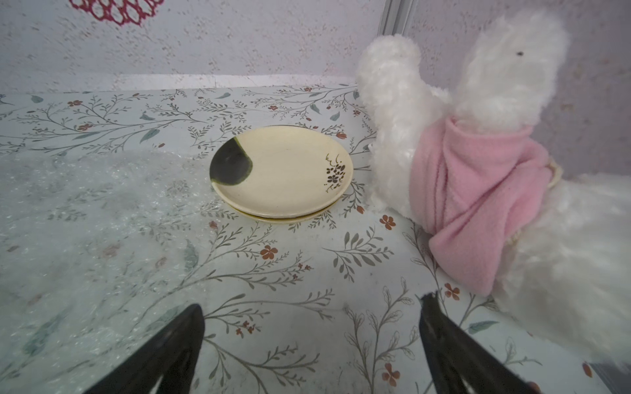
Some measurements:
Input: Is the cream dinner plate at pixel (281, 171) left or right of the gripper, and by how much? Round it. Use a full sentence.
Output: The arm's lateral step to align the jaws with the cream dinner plate at pixel (281, 171) is 0.04 m left.
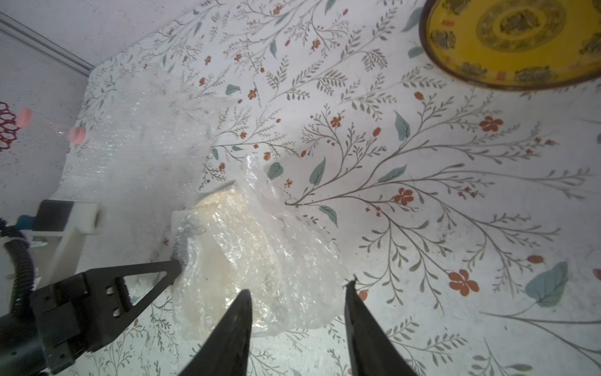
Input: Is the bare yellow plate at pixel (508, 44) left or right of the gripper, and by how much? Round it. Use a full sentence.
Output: The arm's lateral step to align the jaws with the bare yellow plate at pixel (508, 44) is 0.18 m right.
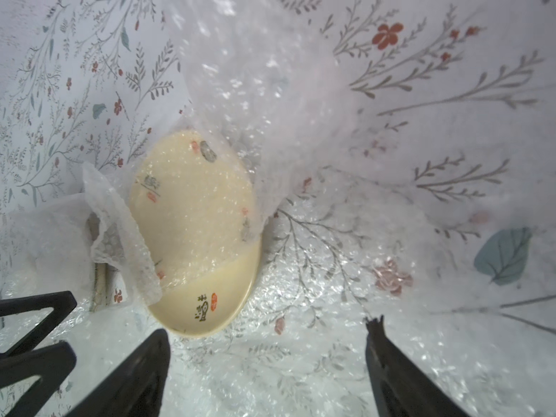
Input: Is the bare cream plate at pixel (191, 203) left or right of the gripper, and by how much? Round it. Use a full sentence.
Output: The arm's lateral step to align the jaws with the bare cream plate at pixel (191, 203) is 0.07 m left.
